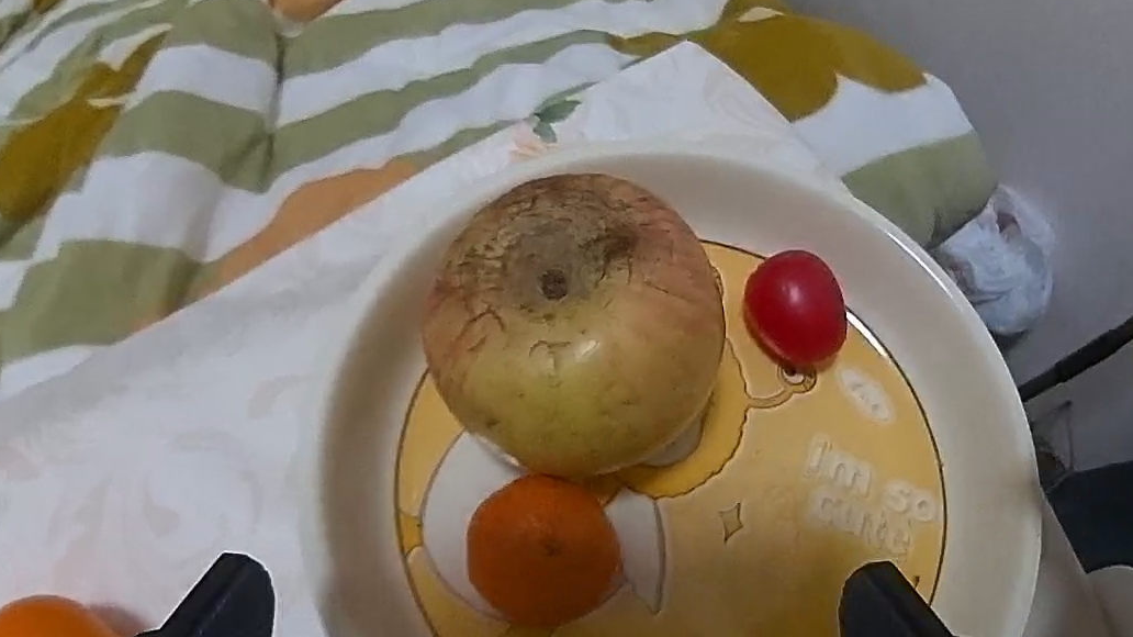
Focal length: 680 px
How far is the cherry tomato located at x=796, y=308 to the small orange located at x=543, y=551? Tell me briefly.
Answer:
Straight line: 10.1 cm.
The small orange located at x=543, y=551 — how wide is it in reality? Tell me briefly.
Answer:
Probably around 3.5 cm.
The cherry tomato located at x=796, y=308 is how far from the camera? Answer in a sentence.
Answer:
That's 18.7 cm.
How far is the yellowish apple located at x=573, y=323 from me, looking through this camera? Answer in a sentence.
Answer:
That's 13.6 cm.
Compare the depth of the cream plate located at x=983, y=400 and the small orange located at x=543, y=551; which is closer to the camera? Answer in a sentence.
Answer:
The small orange is the nearer one.
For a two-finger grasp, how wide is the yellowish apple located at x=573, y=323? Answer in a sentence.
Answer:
My estimate is 6.7 cm.
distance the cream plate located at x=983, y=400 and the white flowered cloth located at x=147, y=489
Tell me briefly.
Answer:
Best guess: 25.6 cm.
